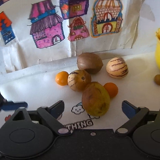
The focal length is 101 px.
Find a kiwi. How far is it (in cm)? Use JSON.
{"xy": [90, 63], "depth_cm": 23.3}
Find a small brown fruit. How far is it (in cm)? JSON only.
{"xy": [158, 79], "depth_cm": 22.7}
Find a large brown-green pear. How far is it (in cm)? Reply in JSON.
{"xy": [95, 99], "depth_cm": 15.9}
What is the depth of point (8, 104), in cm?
13.0
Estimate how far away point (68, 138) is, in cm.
4.9
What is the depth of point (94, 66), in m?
0.236
